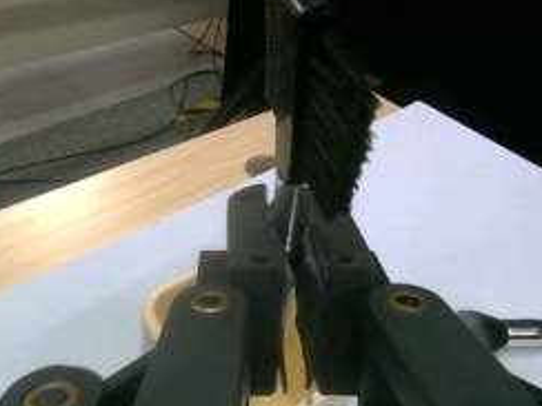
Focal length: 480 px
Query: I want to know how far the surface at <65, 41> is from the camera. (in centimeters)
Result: About 138.7 cm.
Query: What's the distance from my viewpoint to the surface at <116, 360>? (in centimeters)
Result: Roughly 29.5 cm.
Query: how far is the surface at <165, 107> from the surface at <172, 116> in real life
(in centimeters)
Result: Best guess: 6.4 cm.
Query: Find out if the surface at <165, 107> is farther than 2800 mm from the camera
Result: Nope
